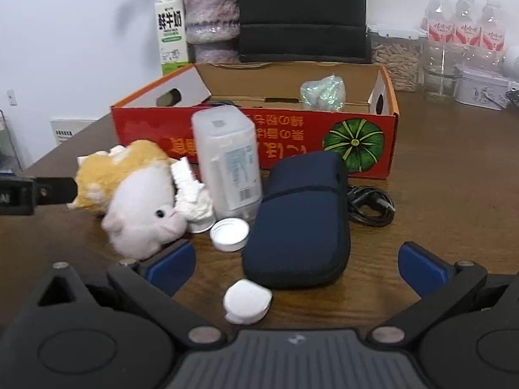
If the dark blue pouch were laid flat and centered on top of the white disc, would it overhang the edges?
yes
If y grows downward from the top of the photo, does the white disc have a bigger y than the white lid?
yes
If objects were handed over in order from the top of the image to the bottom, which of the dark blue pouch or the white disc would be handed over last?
the white disc
